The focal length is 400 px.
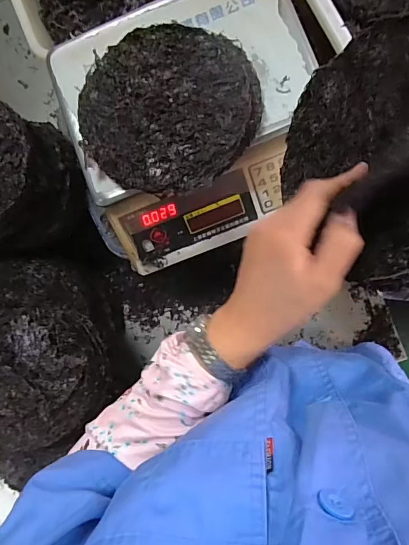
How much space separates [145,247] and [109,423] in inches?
12.04

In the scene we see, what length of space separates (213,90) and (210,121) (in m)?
0.042

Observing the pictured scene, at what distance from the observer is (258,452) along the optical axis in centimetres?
24.3

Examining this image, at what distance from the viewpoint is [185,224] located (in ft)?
1.930

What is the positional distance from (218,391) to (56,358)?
0.348 meters

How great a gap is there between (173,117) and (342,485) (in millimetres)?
427

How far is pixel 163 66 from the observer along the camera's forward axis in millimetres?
504

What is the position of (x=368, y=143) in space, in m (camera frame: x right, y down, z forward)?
(0.134, -0.106, 0.326)

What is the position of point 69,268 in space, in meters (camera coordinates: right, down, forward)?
(-0.249, -0.007, 0.736)

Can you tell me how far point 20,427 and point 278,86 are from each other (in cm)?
62.4

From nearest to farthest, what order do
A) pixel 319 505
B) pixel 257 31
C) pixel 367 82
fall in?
pixel 319 505, pixel 367 82, pixel 257 31

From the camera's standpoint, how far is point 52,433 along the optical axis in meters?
0.614

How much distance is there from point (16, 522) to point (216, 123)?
43.0 centimetres

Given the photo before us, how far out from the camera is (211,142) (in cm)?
47.7

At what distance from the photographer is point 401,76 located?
0.300 metres

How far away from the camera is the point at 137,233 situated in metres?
0.587

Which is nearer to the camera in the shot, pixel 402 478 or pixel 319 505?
pixel 319 505

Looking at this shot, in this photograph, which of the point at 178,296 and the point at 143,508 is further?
the point at 178,296

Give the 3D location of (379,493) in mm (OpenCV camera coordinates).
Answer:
(95, 120, 217)

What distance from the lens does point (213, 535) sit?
209 mm

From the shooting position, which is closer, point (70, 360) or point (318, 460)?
point (318, 460)

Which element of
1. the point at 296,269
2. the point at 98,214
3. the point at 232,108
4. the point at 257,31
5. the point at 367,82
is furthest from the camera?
the point at 98,214

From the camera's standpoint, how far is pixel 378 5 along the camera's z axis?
597 mm
